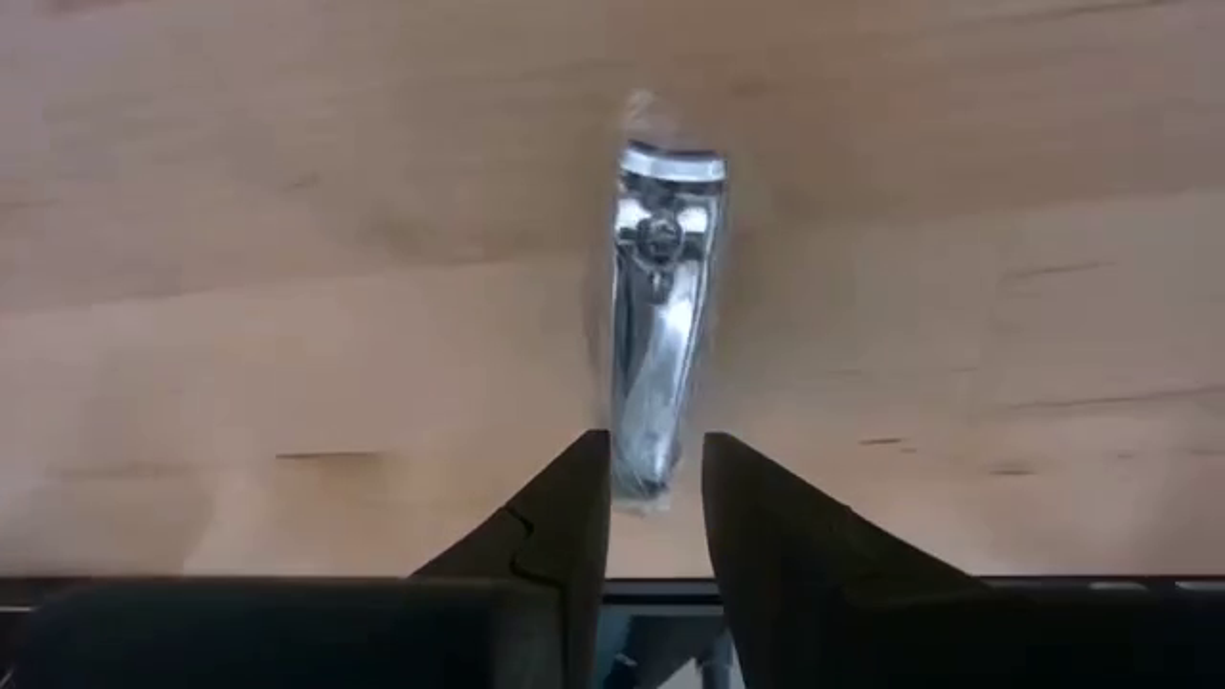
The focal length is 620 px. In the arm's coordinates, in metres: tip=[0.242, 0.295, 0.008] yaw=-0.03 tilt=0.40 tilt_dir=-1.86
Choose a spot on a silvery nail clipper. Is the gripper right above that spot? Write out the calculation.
Silvery nail clipper: pixel (655, 391)
Going straight down, the gripper lands at: (668, 423)
Offset right in the picture ~ -0.003 m
Offset up in the picture ~ 0.007 m
Picture right, in the arm's axes = (cos(yaw), sin(yaw)) = (cos(-0.03), sin(-0.03)) = (1.000, -0.030)
Picture up, in the arm's axes = (-sin(yaw), cos(yaw)) = (0.030, 1.000)
Move = offset right * picture right + offset up * picture up = -0.003 * (1.000, -0.030) + 0.007 * (0.030, 1.000) = (-0.003, 0.007) m
New position = tip + move = (0.242, 0.295) + (-0.003, 0.007) = (0.239, 0.302) m
Length of the move = sqrt((-0.003)**2 + 0.007**2) = 0.008 m
Lined up (within 0.02 m)? 0.008 < 0.02, so yes
